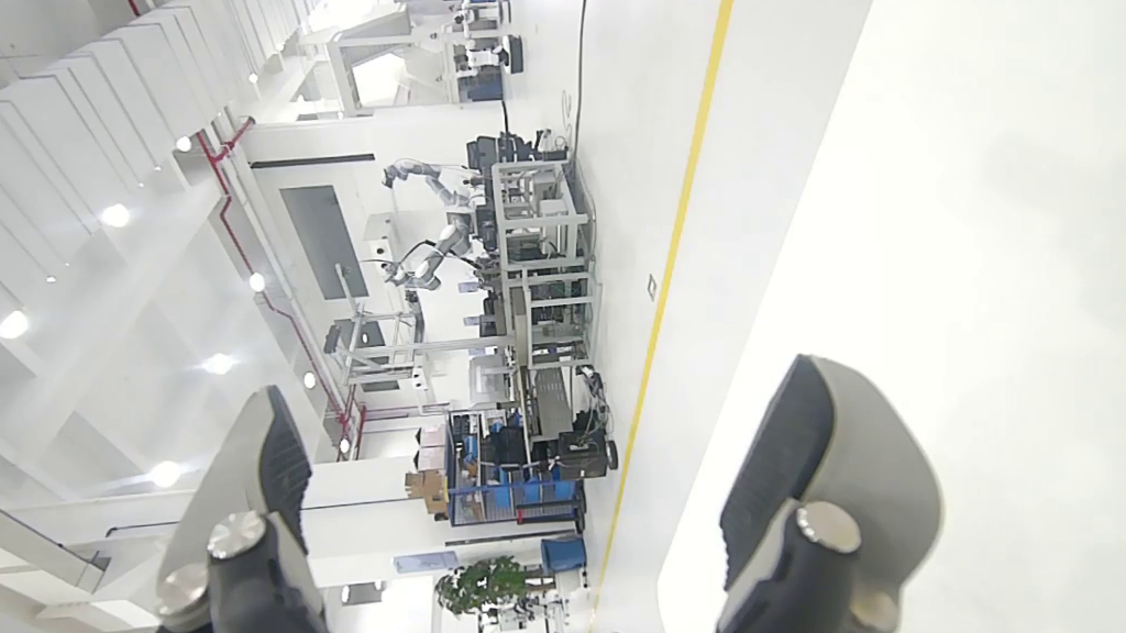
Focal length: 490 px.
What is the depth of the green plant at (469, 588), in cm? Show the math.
True size ≈ 107.2 cm
Edge pixels: (438, 599), (524, 570)
Apparent size = √((524 - 438)² + (599 - 570)²) = 91 px
Distance from the camera = focal length · true size / apparent size = 490 · 107.2 / 91 = 577.2 cm
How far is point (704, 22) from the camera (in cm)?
188.1
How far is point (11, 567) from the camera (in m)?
3.49
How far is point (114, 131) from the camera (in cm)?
385.1
